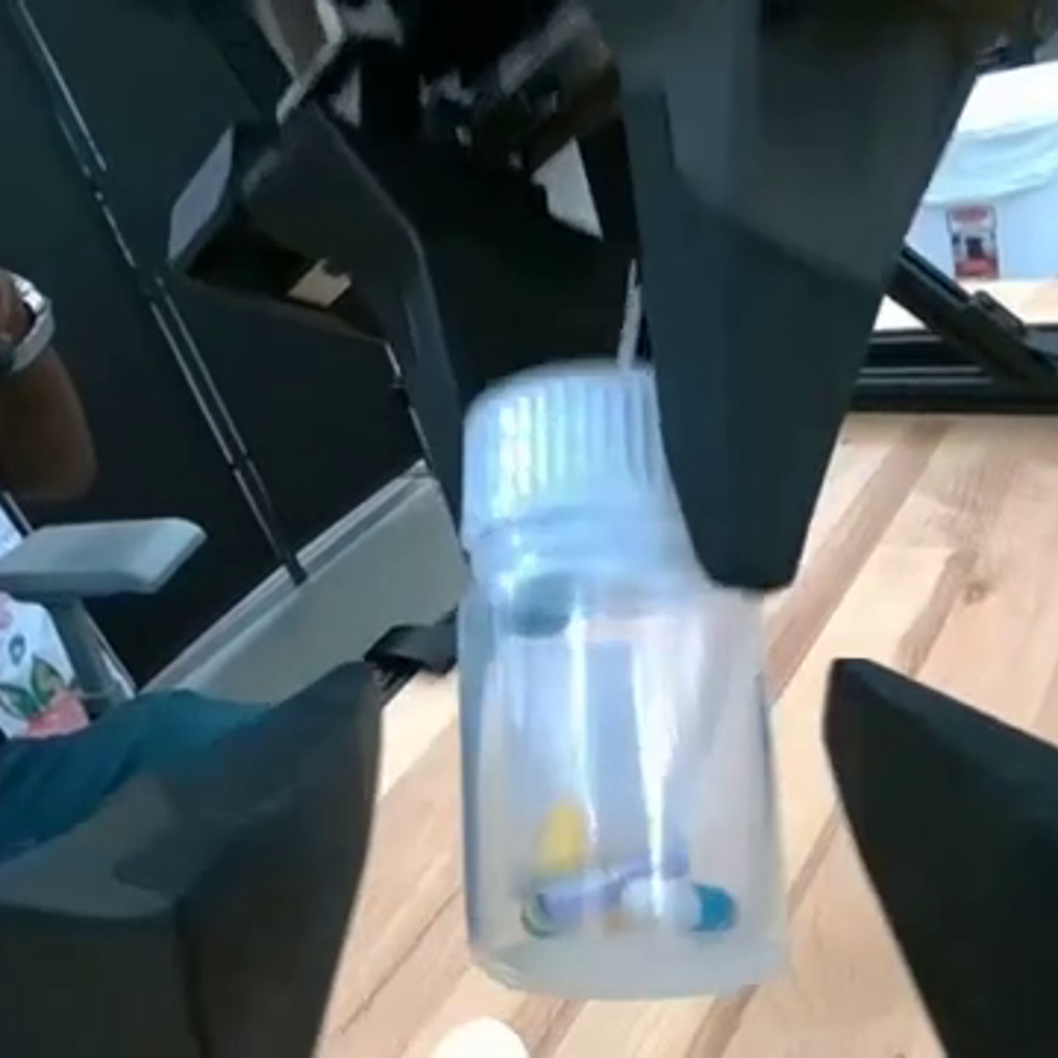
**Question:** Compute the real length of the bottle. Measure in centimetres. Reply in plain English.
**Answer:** Somewhere around 6.2 cm.

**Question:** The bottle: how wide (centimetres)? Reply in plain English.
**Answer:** Maybe 3.0 cm.

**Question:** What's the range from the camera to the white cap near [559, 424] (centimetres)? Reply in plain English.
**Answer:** Somewhere near 9.9 cm.

